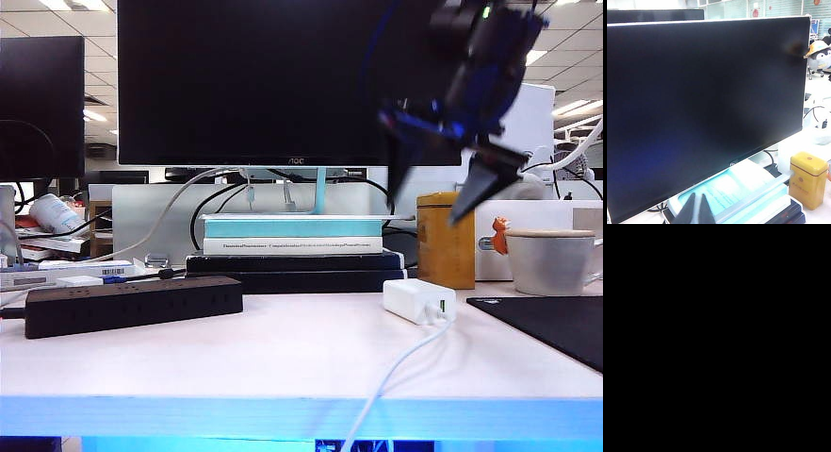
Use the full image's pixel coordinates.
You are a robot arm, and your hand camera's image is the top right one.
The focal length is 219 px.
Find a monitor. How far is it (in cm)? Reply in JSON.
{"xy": [686, 108], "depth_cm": 38.7}
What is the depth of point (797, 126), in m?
0.606
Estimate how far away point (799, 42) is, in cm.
50.7
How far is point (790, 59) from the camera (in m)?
0.506
